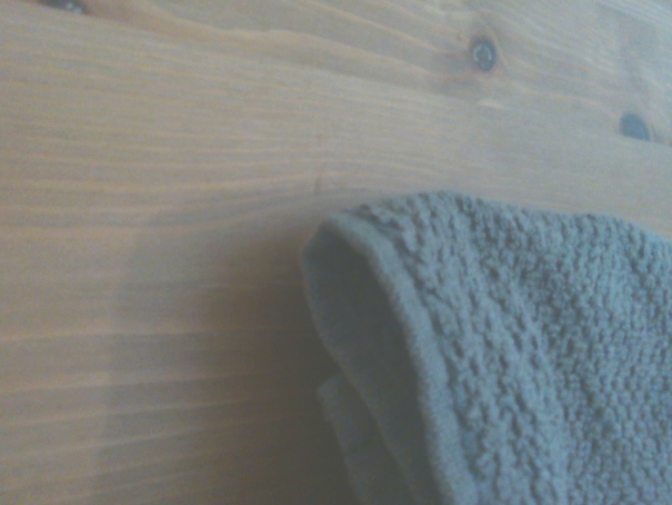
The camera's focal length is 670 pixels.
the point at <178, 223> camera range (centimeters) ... 12.3
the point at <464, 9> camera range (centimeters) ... 18.4
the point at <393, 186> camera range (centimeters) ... 15.9
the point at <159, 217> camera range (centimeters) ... 12.1
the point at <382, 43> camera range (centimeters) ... 16.3
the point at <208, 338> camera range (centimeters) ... 12.4
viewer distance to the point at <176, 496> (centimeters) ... 11.6
